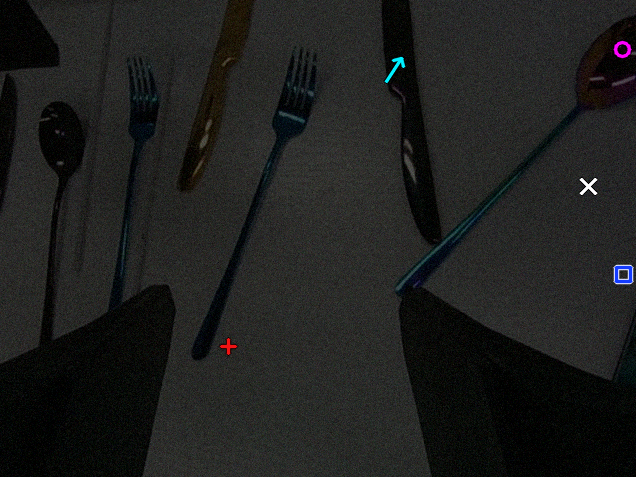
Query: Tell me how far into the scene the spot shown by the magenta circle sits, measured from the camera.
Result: 286 millimetres
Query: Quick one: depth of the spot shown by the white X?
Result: 300 millimetres
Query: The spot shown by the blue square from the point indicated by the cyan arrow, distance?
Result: 180 millimetres
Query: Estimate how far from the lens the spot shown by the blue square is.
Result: 289 millimetres
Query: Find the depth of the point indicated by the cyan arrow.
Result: 331 millimetres
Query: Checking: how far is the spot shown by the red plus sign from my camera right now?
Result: 327 millimetres
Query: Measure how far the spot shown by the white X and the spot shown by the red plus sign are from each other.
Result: 233 millimetres
